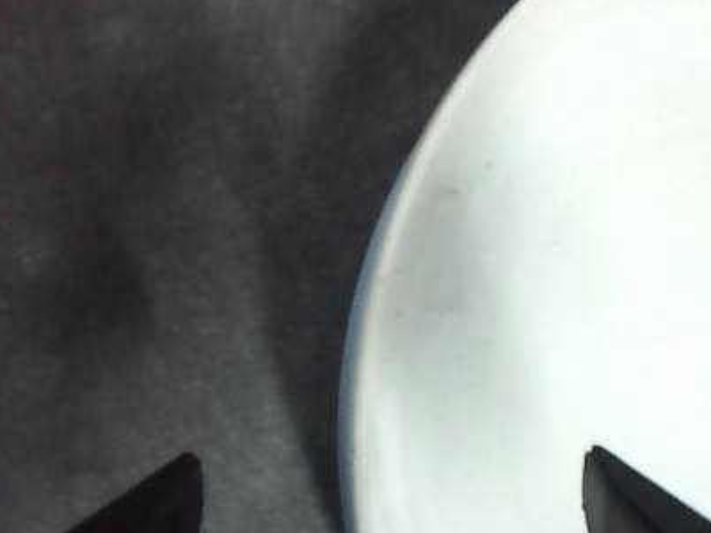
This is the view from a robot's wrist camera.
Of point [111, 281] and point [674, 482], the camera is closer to point [111, 281].
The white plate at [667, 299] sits 0.187 meters from the camera.
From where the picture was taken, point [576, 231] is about 0.177 meters away.
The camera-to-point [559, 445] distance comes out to 0.175 meters.
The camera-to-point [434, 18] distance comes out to 0.178 meters.
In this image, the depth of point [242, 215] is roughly 0.164 meters.
